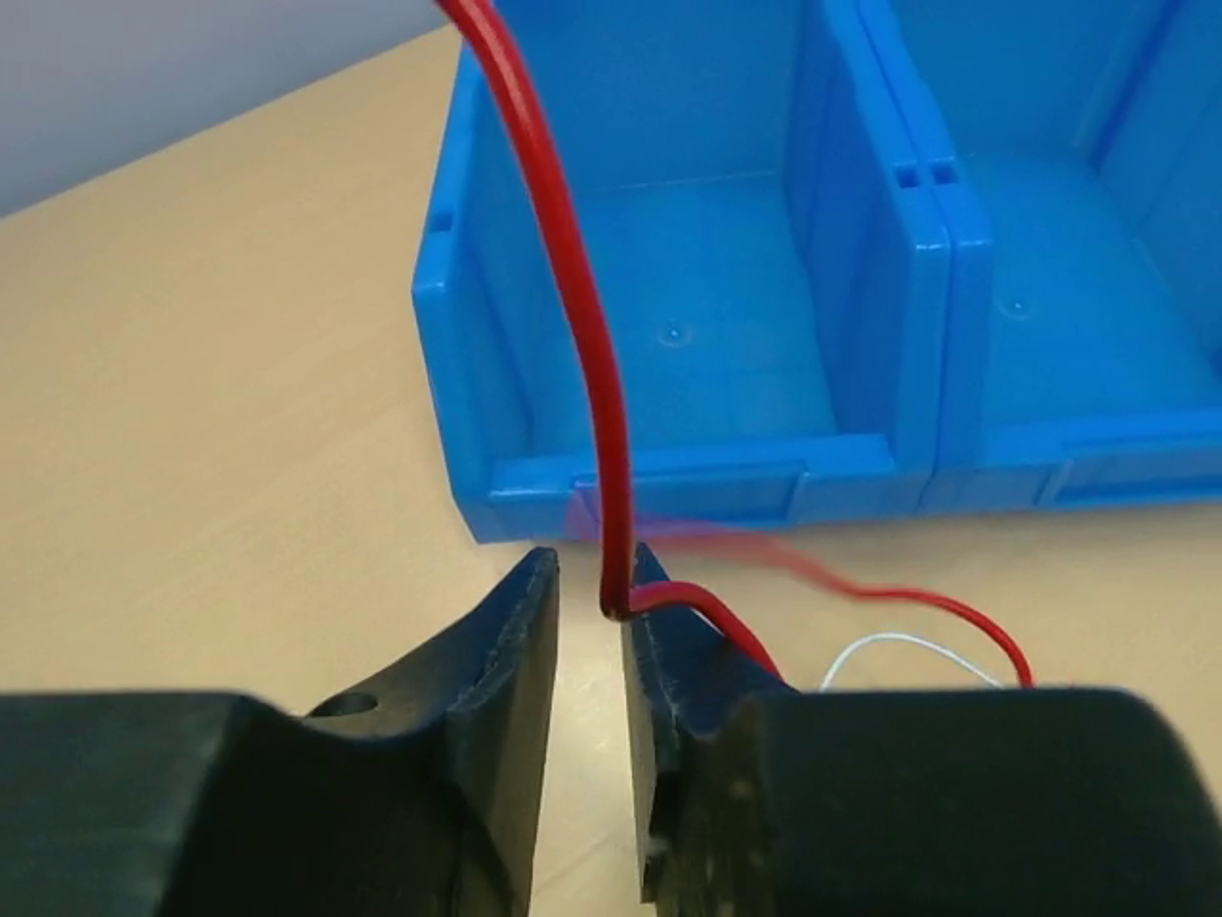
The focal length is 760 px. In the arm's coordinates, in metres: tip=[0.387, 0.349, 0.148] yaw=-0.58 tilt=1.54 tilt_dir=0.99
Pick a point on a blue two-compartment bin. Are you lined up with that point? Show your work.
Blue two-compartment bin: at (905, 262)
Going straight down, the gripper lands at: (634, 750)
Gap right in the picture ≈ 0.088 m
Gap up in the picture ≈ 0.096 m
Picture right, in the arm's axes = (cos(yaw), sin(yaw)) = (cos(-0.58), sin(-0.58)) = (0.836, -0.548)
Picture up, in the arm's axes = (-sin(yaw), cos(yaw)) = (0.548, 0.836)
Move = gap right * picture right + gap up * picture up = 0.088 * (0.836, -0.548) + 0.096 * (0.548, 0.836) = (0.126, 0.032) m
Goal = tip + move = (0.387, 0.349) + (0.126, 0.032) = (0.513, 0.381) m
Distance to move = sqrt(0.126^2 + 0.032^2) = 0.130 m
Lined up (within 0.02 m)? 0.130 >= 0.02, so no
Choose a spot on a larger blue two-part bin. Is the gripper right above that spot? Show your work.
Larger blue two-part bin: at (766, 228)
Going straight down, the gripper lands at: (634, 750)
Gap right in the picture ≈ 0.073 m
Gap up in the picture ≈ 0.242 m
Picture right, in the arm's axes = (cos(yaw), sin(yaw)) = (cos(-0.58), sin(-0.58)) = (0.836, -0.548)
Picture up, in the arm's axes = (-sin(yaw), cos(yaw)) = (0.548, 0.836)
Move = gap right * picture right + gap up * picture up = 0.073 * (0.836, -0.548) + 0.242 * (0.548, 0.836) = (0.194, 0.162) m
Goal = tip + move = (0.387, 0.349) + (0.194, 0.162) = (0.581, 0.511) m
Distance to move = sqrt(0.194^2 + 0.162^2) = 0.253 m
Lined up (within 0.02 m)? 0.253 >= 0.02, so no
